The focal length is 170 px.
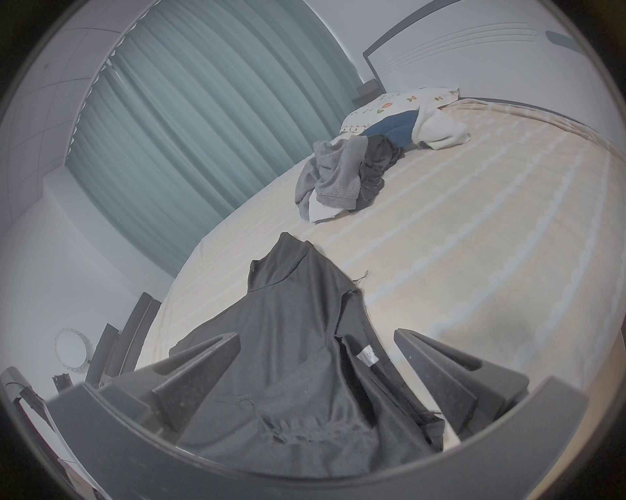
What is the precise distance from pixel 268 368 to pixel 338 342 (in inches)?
4.68

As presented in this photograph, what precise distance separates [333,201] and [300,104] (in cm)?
138.5

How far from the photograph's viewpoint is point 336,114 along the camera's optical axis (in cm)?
123.6

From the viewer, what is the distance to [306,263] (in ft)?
0.99

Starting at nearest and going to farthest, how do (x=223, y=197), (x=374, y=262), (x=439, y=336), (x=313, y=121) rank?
1. (x=439, y=336)
2. (x=374, y=262)
3. (x=313, y=121)
4. (x=223, y=197)

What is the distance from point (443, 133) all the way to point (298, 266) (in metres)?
0.46

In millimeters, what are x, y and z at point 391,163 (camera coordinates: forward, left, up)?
(393, -207, 230)

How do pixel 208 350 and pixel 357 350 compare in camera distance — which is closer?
pixel 208 350

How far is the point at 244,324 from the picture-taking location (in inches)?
12.01

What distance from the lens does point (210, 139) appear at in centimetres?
116.7

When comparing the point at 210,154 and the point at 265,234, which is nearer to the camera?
the point at 265,234

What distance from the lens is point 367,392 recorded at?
0.13m

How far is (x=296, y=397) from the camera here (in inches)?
6.37

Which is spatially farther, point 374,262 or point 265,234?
point 265,234

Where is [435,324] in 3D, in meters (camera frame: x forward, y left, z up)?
(0.142, -0.127, -0.077)

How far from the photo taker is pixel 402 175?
0.34 metres

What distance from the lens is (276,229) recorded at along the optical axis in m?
0.52

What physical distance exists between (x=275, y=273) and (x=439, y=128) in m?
0.51

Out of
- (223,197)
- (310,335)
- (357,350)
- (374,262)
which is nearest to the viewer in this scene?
(357,350)

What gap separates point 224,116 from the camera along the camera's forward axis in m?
1.08

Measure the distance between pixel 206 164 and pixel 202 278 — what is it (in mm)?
1215

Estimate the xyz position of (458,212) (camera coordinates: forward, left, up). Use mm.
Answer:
(202, -220, 57)

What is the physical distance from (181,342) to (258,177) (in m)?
1.43
